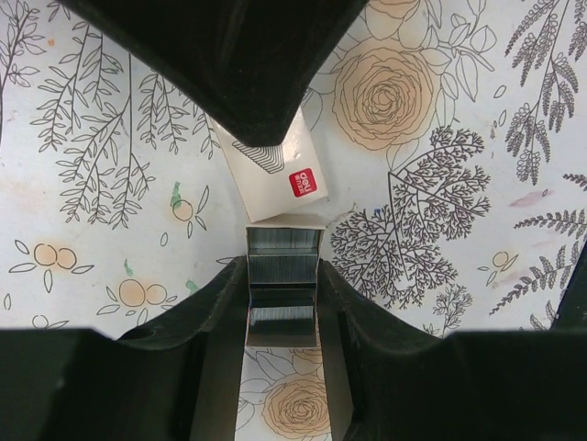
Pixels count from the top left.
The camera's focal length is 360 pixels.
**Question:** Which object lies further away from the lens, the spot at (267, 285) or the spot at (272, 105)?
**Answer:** The spot at (267, 285)

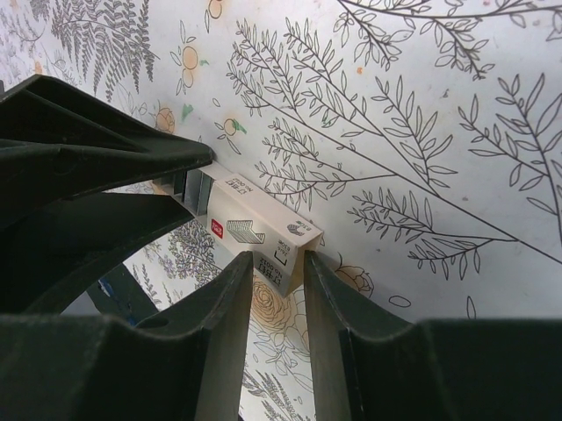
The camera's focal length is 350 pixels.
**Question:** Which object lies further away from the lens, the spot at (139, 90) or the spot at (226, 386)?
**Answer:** The spot at (139, 90)

